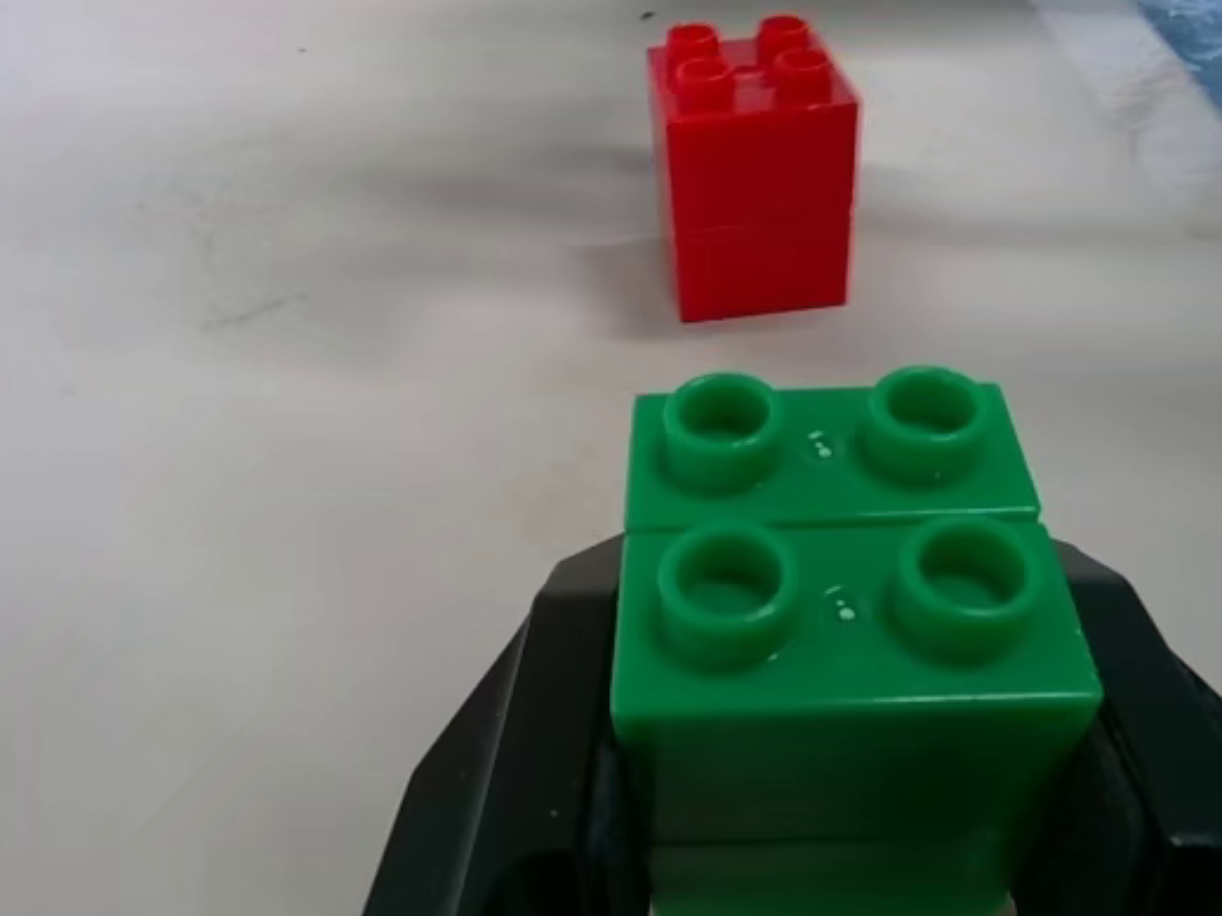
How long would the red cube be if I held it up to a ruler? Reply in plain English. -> close to 4.6 cm
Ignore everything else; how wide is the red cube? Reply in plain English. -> roughly 3.1 cm
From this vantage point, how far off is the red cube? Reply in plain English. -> That's 14.6 cm.
